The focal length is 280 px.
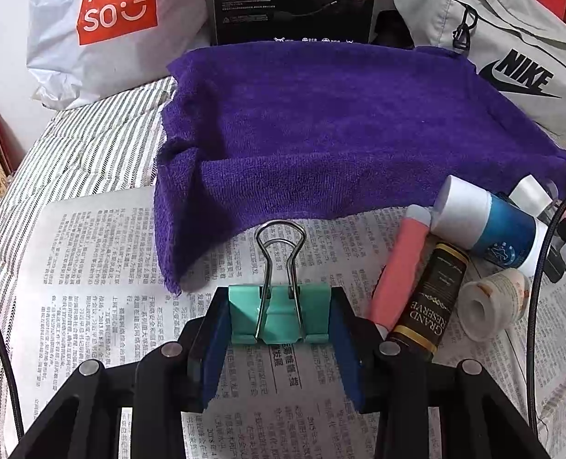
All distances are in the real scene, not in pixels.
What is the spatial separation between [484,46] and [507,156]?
23.1 centimetres

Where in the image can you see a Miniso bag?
(108, 1)

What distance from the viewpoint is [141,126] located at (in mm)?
218

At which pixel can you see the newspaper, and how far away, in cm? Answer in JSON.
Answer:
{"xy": [99, 272], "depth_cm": 13.0}

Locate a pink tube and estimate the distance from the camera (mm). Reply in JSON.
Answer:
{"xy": [399, 272], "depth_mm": 126}

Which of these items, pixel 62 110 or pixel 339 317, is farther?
pixel 62 110

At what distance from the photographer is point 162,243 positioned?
10.9cm

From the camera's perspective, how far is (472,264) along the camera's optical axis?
139mm

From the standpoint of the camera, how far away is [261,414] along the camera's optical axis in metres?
0.096

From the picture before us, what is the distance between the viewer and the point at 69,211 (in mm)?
152

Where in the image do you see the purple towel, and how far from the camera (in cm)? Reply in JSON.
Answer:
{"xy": [329, 124], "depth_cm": 20.6}

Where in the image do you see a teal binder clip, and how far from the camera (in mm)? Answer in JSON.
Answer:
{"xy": [279, 314], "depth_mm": 112}

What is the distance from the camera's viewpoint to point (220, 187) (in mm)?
127

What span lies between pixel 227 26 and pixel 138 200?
26.6cm

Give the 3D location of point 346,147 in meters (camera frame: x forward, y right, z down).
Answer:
(0.189, 0.044, -0.057)

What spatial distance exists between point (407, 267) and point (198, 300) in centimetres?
10.1

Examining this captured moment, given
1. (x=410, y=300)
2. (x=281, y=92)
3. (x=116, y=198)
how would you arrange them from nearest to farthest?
(x=410, y=300) → (x=116, y=198) → (x=281, y=92)

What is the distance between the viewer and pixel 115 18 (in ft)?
0.586

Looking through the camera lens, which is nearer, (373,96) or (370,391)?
(370,391)

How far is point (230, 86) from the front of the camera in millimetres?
238

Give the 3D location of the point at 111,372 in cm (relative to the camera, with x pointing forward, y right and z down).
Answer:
(6.6, -5.1, 4.4)

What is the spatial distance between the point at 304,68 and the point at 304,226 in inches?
7.93
